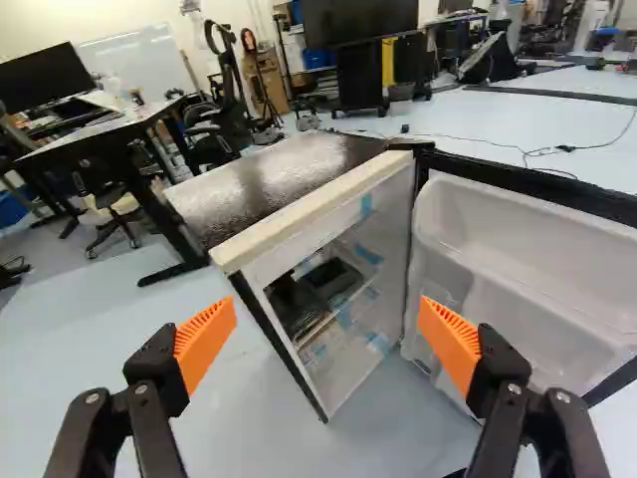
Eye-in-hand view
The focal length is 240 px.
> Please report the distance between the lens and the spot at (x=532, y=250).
15.3 inches
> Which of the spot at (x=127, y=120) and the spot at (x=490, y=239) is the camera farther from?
the spot at (x=127, y=120)
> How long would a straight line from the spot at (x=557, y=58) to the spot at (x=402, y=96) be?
192.2 inches
